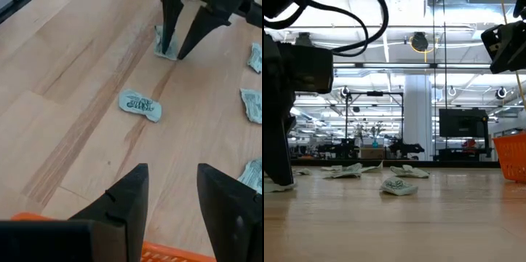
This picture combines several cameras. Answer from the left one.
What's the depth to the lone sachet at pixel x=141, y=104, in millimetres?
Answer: Roughly 285 mm.
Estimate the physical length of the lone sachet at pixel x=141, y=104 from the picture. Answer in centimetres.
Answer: I make the lone sachet at pixel x=141, y=104 about 5.4 cm.
